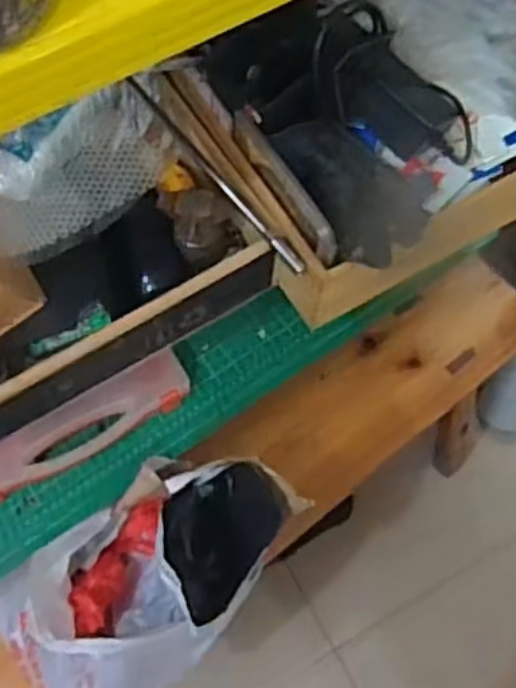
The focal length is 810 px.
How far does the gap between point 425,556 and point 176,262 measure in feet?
2.865

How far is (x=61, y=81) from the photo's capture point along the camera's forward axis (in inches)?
17.62

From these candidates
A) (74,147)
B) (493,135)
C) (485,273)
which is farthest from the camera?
(485,273)

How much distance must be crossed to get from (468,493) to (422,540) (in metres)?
0.115

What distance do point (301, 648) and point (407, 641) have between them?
178 mm

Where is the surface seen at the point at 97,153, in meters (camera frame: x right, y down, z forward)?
(-0.151, -0.179, 0.739)

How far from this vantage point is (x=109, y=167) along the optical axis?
741mm

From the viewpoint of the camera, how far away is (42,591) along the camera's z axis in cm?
80.6

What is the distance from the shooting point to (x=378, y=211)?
2.444 ft

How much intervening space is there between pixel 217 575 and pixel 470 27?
2.158 ft

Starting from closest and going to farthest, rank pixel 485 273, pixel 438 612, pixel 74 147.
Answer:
pixel 74 147 < pixel 485 273 < pixel 438 612

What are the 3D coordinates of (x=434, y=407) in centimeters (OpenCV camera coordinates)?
(23.5, 8.2, 111.4)

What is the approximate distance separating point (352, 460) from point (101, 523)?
0.350 m

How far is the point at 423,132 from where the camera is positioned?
73.2 cm

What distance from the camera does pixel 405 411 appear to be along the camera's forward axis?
110.8cm

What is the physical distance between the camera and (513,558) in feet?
4.774

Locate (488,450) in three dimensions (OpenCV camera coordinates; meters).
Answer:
(0.405, 0.183, 1.479)

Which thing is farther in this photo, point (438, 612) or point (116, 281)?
point (438, 612)

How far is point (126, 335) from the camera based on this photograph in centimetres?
72.6

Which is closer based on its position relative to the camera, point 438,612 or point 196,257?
point 196,257

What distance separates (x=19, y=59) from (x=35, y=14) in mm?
26

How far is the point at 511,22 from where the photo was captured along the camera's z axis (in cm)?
73.4

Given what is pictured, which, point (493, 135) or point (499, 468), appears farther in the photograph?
point (499, 468)
